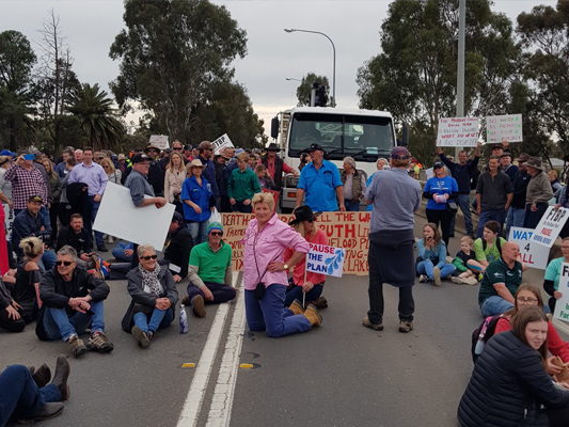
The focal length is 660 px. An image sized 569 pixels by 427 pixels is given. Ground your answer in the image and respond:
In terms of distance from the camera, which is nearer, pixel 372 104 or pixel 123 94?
pixel 372 104

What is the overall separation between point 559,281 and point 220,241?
3987mm

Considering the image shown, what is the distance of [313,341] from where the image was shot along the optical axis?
674cm

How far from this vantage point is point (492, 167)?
40.3 feet

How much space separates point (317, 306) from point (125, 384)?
3185 millimetres

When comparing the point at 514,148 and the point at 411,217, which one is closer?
the point at 411,217

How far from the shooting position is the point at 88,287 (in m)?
6.83

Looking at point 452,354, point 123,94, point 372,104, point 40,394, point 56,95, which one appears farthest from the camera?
point 123,94

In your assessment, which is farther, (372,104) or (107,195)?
(372,104)

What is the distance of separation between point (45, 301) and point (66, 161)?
26.3 ft

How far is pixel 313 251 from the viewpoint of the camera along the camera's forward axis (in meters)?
7.72

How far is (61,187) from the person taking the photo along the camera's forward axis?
13.0 meters

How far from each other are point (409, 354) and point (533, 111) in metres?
37.9

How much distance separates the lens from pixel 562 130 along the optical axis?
39999 mm

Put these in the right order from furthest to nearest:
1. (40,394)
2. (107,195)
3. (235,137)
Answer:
1. (235,137)
2. (107,195)
3. (40,394)

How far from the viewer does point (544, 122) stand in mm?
40513

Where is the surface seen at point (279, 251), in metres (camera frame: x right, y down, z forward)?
(-0.06, 0.40, 6.91)

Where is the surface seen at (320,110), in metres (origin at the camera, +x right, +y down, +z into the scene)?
(0.86, -2.44, 15.60)

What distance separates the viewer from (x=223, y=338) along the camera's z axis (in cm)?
677

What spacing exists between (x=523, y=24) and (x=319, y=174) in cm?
3407

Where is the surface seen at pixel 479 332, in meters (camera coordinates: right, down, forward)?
(1.59, 0.97, 5.33)

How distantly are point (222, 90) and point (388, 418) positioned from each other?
52283mm

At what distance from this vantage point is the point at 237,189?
11.9 m
